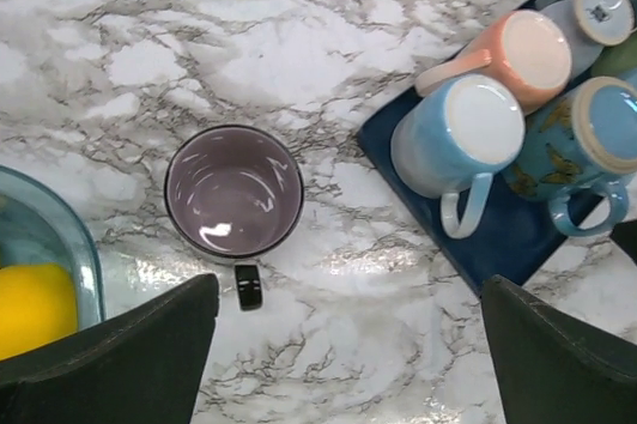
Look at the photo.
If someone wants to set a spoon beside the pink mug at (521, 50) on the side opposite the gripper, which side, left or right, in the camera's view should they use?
right
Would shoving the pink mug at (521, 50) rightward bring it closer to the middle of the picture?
no
